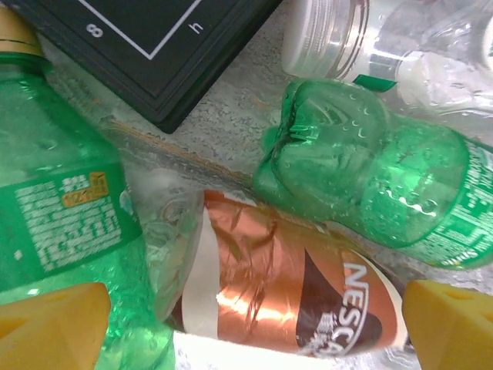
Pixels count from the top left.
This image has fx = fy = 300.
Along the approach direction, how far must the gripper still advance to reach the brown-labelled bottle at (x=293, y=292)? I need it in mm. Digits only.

12

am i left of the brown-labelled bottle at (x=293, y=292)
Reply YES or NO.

YES

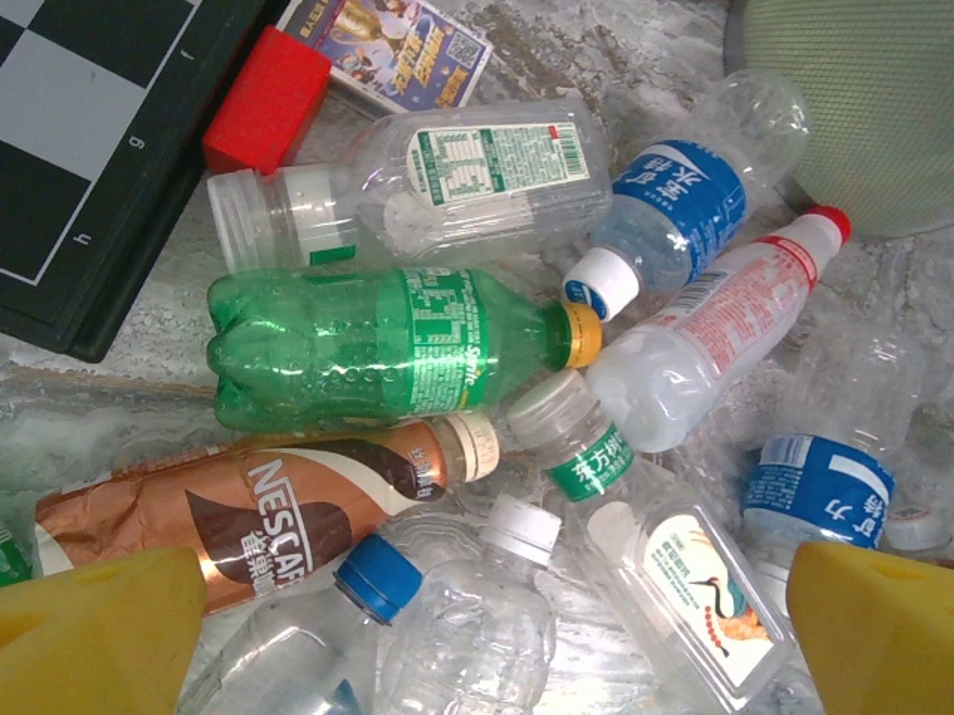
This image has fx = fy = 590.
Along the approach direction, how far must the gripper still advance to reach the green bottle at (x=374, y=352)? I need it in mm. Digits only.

126

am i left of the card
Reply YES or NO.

NO

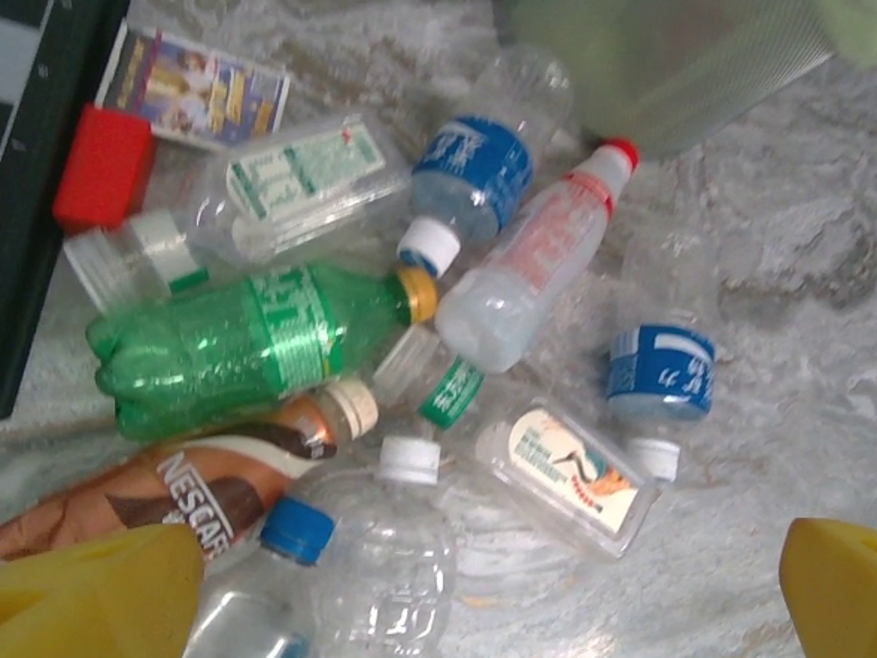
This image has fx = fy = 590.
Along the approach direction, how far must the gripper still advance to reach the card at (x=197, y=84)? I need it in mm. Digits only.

275

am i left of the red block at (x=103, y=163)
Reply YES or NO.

NO

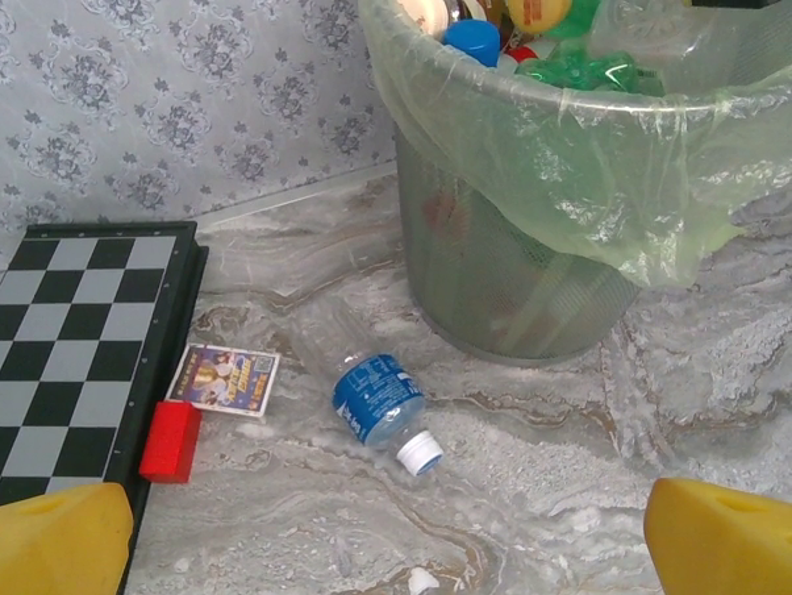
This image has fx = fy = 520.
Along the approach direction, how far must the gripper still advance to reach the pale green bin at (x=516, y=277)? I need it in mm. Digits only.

260

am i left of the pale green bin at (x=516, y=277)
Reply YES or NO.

YES

